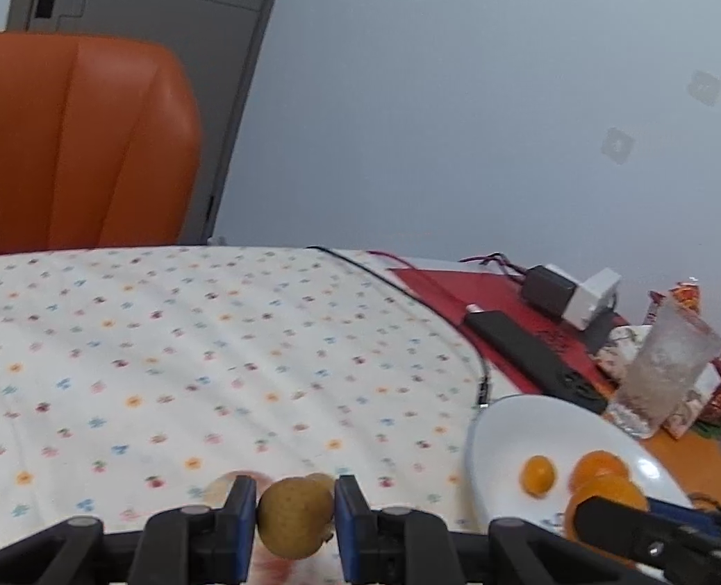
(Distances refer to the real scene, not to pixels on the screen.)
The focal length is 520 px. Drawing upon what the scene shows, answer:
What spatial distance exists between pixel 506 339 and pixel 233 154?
63.77 inches

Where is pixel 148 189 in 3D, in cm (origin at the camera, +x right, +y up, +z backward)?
(-34.1, 17.9, -79.1)

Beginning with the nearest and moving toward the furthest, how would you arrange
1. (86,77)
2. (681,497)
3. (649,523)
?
1. (649,523)
2. (681,497)
3. (86,77)

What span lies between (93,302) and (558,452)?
0.353m

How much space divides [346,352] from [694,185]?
2.265ft

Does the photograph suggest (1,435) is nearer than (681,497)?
Yes

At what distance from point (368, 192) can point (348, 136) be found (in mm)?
185

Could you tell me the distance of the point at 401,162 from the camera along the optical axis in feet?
4.041

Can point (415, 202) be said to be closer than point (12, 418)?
No

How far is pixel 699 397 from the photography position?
0.473m

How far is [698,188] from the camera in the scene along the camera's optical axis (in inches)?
27.83

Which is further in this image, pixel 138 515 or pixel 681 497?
pixel 681 497

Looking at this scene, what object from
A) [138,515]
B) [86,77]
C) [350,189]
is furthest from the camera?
[350,189]

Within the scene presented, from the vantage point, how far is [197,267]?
17.11 inches

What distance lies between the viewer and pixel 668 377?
419 millimetres

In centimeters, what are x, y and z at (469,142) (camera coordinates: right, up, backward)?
(23.9, 32.7, -107.2)

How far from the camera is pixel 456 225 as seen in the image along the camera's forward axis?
3.648 feet

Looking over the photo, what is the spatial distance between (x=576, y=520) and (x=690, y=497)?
1.089 feet

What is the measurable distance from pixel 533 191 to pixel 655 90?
0.323 m

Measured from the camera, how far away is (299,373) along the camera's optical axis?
0.346 metres

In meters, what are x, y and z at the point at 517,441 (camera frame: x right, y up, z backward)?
(0.107, -0.096, -0.327)

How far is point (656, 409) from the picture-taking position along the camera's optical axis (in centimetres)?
43.3

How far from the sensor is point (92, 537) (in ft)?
0.257
